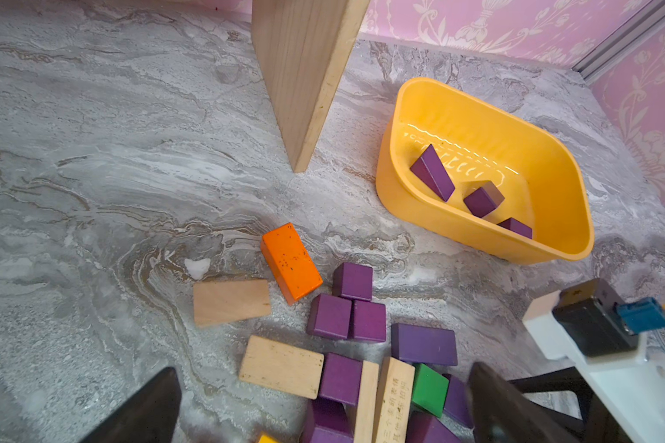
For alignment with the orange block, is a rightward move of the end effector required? No
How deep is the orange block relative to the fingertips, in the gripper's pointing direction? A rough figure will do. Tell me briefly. The orange block: 146mm.
